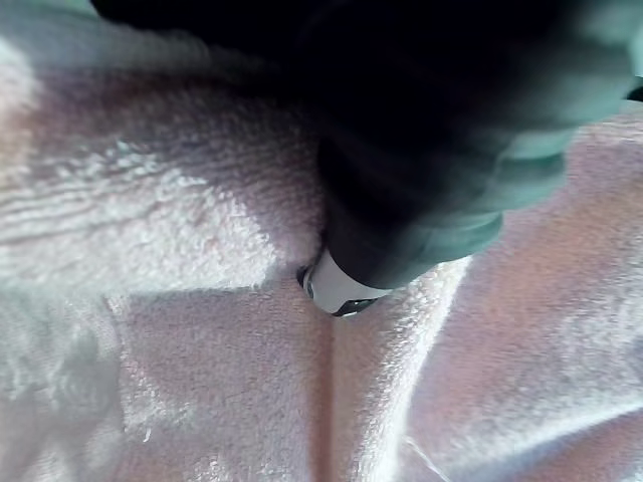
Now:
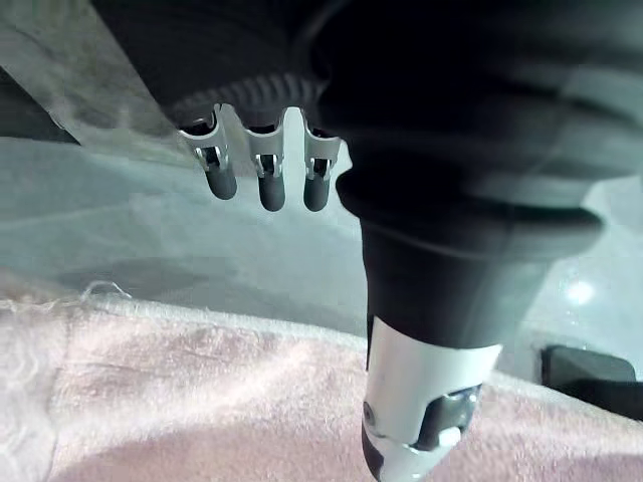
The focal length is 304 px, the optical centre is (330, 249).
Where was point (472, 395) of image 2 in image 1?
on the gripper
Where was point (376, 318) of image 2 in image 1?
on the gripper
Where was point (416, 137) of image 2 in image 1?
on the gripper
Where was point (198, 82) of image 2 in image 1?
on the gripper
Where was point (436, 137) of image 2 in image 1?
on the gripper
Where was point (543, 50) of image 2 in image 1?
on the gripper
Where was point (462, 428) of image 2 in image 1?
on the gripper
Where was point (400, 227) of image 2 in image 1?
on the gripper
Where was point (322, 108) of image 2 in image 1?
on the gripper
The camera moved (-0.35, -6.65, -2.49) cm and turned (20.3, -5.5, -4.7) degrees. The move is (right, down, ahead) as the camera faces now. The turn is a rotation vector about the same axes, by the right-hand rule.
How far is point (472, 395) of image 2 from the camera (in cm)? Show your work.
Same point in image 1: it moves with the camera, so can't triangulate
Depth ≈ 7.3 cm
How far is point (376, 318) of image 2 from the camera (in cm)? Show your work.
Same point in image 1: it moves with the camera, so can't triangulate
Depth ≈ 7.4 cm
